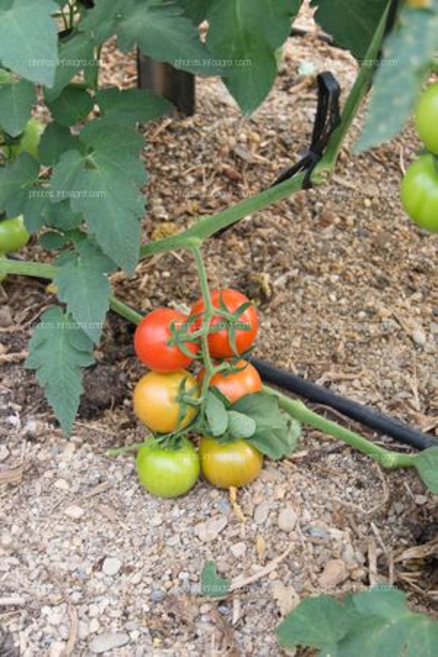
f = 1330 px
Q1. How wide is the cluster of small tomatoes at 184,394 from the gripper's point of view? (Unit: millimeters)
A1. 108 millimeters

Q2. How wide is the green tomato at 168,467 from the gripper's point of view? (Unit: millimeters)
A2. 54 millimeters

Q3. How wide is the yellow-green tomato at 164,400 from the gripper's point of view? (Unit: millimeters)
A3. 57 millimeters

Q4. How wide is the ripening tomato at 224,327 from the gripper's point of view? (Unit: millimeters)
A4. 58 millimeters

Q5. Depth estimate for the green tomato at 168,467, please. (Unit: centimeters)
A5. 114.4 centimeters

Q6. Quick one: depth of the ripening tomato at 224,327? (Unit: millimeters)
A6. 1140 millimeters

